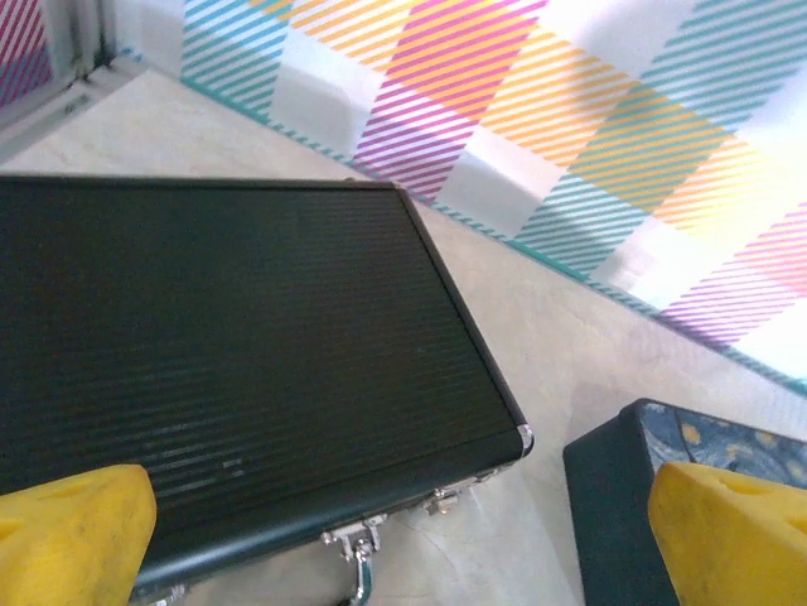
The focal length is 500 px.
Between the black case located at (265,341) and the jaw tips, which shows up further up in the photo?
The black case located at (265,341).

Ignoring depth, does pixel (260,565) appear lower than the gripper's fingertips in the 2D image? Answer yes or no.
Yes.

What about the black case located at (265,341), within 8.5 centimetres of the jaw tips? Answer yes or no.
No.

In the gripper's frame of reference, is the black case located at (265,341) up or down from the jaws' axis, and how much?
Down by 4.9 centimetres.

